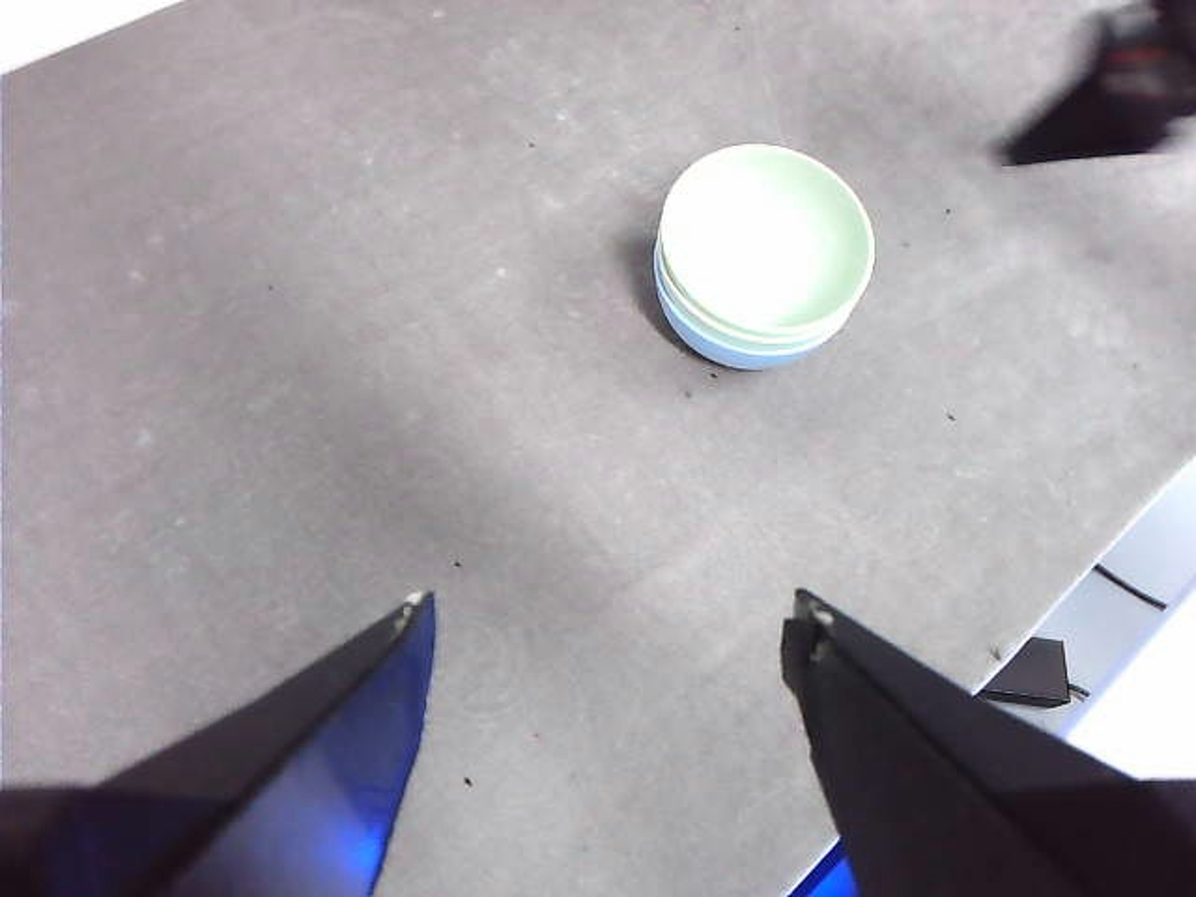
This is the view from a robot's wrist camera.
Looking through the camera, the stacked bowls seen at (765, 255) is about 24.4 inches away.
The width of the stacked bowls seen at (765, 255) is 6.0 inches.
